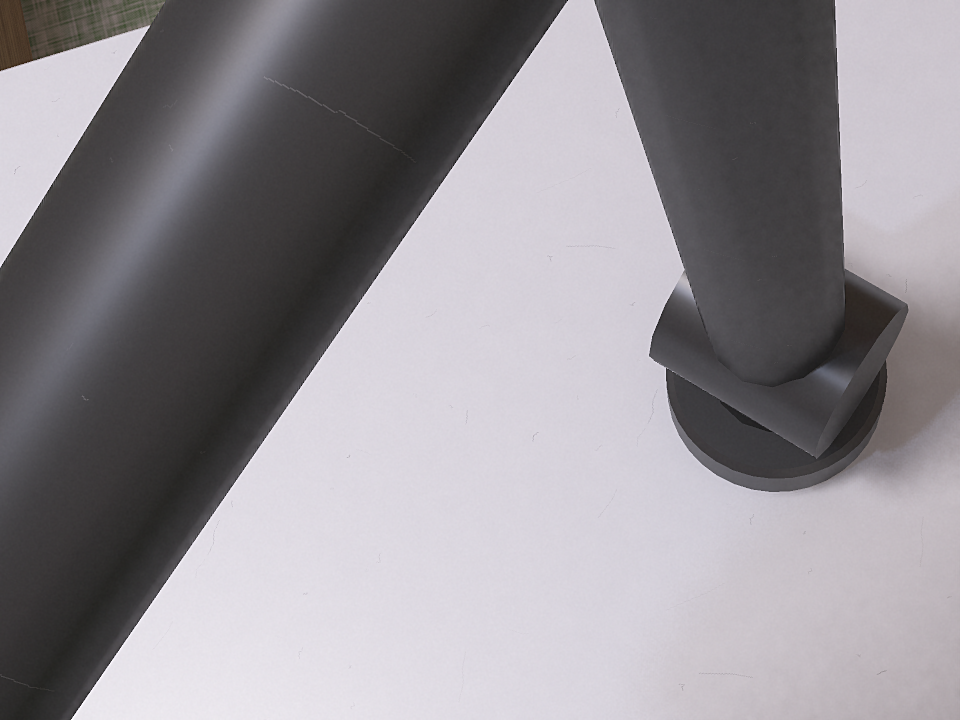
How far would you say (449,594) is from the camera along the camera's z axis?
1.015m

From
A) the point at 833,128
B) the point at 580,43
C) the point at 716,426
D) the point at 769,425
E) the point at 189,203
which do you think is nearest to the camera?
the point at 189,203

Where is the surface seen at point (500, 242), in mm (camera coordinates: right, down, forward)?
(12, -66, 1076)

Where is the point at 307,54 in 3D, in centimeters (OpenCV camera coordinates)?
(-3.2, -5.7, 35.8)

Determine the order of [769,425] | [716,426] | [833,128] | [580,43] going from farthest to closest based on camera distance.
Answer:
[580,43]
[716,426]
[769,425]
[833,128]

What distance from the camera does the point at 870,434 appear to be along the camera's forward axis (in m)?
0.994

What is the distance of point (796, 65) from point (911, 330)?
0.522 metres

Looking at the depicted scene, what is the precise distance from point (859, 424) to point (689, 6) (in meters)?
0.543

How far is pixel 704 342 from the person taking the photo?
0.913 meters

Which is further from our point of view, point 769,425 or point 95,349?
point 769,425

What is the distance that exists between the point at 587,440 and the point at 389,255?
25.18 inches

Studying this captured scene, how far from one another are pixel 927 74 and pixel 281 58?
77.9cm

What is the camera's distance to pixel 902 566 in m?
0.990

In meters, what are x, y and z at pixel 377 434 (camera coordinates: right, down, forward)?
(-0.056, 0.041, 1.049)

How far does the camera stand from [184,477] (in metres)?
0.395

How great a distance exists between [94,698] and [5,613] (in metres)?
0.646

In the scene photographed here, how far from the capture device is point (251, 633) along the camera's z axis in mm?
1022

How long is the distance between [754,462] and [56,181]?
0.633 metres

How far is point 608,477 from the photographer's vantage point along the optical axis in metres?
1.024

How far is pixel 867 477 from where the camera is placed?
3.303 feet

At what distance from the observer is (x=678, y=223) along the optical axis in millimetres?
689

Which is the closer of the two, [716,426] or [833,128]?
[833,128]

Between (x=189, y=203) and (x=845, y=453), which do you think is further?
(x=845, y=453)
